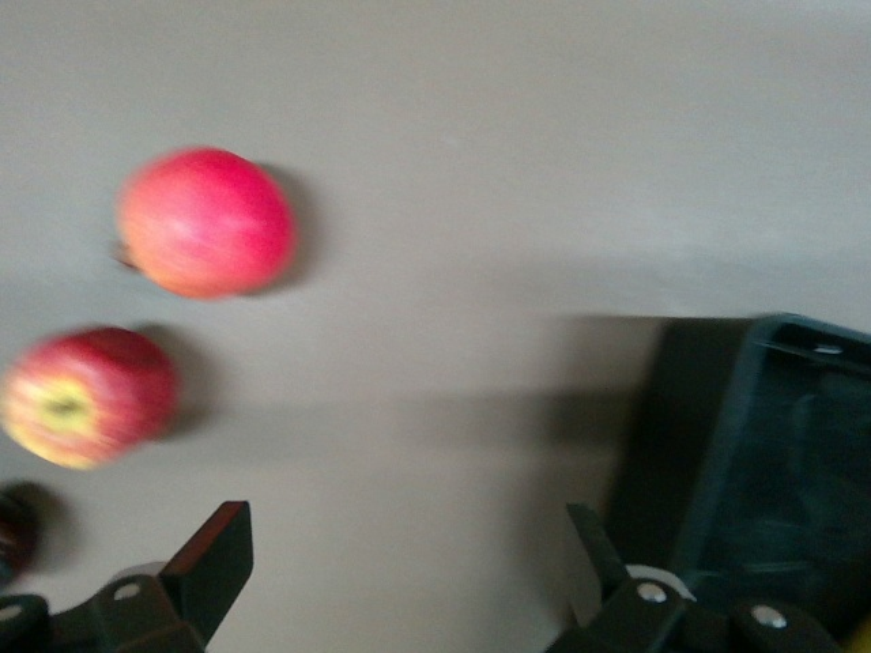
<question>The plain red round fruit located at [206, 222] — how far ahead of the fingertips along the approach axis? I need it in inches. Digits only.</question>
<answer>3.1</answer>
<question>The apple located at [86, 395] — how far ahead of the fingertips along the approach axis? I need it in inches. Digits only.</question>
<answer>3.4</answer>
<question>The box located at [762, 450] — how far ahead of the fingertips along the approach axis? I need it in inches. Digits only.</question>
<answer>6.4</answer>
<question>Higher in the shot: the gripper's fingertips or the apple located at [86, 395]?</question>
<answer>the apple located at [86, 395]</answer>
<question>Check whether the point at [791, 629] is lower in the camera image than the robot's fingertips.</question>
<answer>yes</answer>
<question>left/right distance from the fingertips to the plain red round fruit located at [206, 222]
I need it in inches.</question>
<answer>left by 3.7</answer>
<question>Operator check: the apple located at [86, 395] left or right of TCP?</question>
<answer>left</answer>
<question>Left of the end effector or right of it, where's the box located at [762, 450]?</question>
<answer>right</answer>
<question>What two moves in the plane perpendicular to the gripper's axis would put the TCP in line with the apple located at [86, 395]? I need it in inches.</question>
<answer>left by 6.2 / up by 1.0</answer>
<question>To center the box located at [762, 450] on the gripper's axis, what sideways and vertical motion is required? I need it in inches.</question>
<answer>right by 8.3 / down by 1.0</answer>
